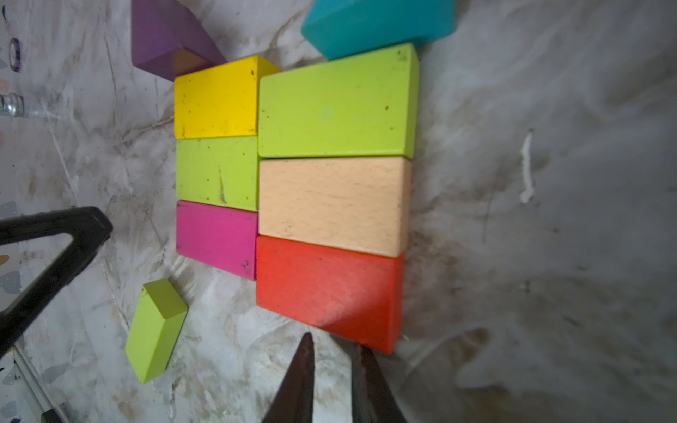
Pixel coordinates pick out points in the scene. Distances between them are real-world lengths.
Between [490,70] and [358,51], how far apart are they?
0.135 feet

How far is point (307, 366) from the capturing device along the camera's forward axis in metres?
0.075

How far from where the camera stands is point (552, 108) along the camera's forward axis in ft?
0.214

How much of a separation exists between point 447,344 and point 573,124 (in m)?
0.071

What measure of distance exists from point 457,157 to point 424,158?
1.0 centimetres

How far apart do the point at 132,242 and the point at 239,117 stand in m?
0.158

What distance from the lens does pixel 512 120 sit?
0.069m

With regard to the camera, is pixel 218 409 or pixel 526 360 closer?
pixel 526 360

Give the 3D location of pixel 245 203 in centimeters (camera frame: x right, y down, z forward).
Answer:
(-3.8, -0.2, 10.2)

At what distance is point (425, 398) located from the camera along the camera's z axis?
8.5 centimetres

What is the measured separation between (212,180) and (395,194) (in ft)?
0.284

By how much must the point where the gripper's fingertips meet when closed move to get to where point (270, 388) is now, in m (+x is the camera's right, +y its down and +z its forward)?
(-0.033, 0.035, 0.026)

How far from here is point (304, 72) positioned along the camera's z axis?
85 mm

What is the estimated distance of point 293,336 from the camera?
11.3 cm

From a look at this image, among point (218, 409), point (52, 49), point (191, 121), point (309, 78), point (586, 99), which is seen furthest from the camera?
point (52, 49)

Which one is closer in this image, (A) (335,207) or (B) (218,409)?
(A) (335,207)

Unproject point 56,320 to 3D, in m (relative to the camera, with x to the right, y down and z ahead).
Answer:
(-0.340, 0.127, 0.291)

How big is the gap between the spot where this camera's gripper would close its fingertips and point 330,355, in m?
0.012

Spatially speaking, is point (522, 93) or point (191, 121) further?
point (191, 121)

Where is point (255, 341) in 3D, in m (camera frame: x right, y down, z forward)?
(-0.041, 0.065, 0.125)

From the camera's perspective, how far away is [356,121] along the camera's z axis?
77 mm

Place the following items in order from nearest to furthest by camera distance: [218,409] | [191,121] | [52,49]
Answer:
1. [191,121]
2. [218,409]
3. [52,49]

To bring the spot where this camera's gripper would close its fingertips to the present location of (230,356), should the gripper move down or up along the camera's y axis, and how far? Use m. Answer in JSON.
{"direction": "down", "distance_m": 0.027}

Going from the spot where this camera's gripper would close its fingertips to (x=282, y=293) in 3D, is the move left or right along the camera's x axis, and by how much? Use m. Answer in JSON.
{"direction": "left", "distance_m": 0.021}

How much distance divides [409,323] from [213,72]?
12.9 centimetres

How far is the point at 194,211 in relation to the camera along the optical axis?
4.75 inches

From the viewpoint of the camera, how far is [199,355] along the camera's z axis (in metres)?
0.150
